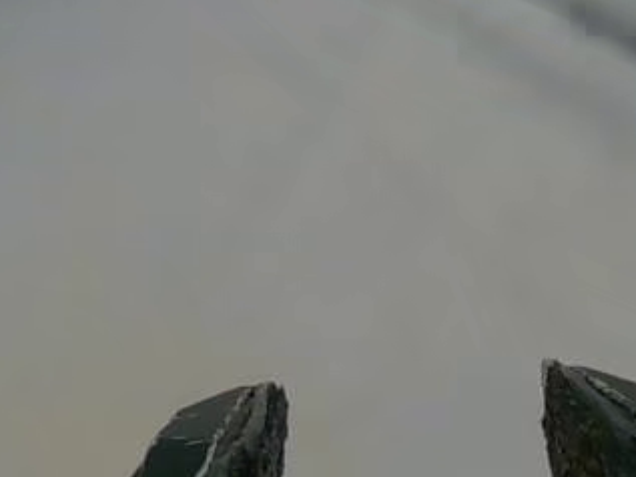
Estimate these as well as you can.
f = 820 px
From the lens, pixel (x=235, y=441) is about 8.1cm away.
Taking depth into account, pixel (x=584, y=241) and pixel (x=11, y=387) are 26.0cm apart.
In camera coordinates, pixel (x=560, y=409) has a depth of 9.9cm.
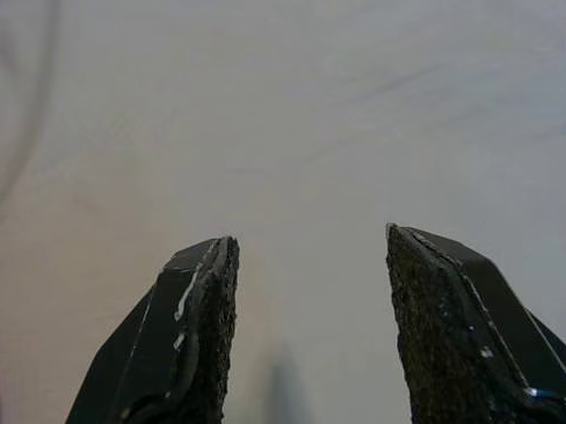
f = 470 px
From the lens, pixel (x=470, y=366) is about 6.7cm away.
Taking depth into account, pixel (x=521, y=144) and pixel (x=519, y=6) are 13.1cm apart.
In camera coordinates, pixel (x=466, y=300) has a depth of 7.2cm.
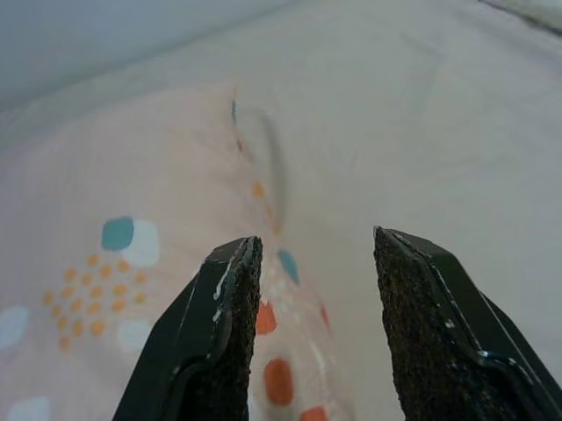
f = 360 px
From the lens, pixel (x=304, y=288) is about 27.3cm away.
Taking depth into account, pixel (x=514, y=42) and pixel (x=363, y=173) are 37.3cm apart.
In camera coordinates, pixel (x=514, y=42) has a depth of 57.1cm.
